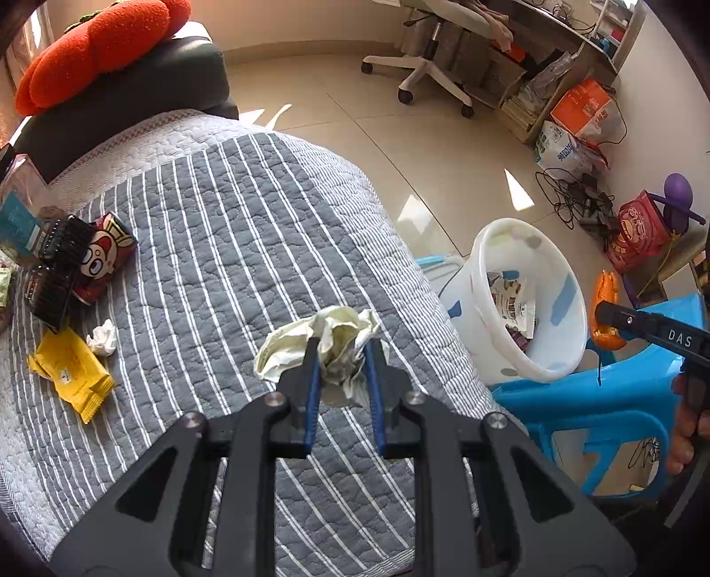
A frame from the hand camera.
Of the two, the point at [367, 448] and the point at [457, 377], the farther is the point at [457, 377].
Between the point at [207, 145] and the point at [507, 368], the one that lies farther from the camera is the point at [207, 145].
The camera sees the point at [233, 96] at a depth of 82.7 centimetres.
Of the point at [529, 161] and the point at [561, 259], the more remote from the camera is the point at [529, 161].
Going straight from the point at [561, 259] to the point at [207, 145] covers 48.1 centimetres.
